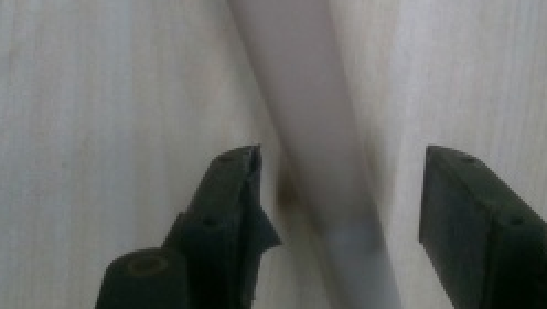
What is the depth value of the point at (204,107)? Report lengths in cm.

12.4

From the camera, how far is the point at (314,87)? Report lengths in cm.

11.5

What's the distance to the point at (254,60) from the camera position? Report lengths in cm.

11.8

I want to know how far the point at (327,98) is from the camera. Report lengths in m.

0.116

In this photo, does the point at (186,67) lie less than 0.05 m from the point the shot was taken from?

no

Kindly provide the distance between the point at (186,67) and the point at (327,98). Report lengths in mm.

37

